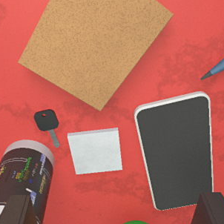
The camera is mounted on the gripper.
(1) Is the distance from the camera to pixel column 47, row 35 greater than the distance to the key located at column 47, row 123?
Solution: Nope
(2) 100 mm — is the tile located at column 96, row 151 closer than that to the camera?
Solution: Nope
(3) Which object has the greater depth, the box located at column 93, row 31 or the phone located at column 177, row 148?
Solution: The phone
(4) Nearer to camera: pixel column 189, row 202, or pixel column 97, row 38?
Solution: Pixel column 97, row 38
